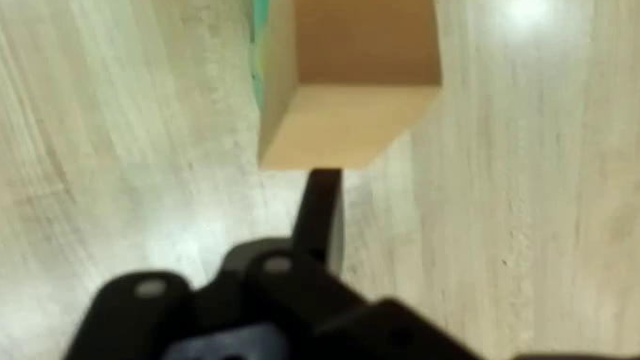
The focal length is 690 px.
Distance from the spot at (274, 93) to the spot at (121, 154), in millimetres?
roughly 213 mm
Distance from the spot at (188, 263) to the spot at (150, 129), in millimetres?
roughly 90 mm
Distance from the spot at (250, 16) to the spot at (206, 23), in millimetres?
roughly 22 mm
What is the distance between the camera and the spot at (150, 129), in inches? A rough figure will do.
roughly 15 in
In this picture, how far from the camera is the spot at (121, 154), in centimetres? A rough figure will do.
roughly 38 cm
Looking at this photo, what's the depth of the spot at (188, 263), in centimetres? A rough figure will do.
roughly 43 cm
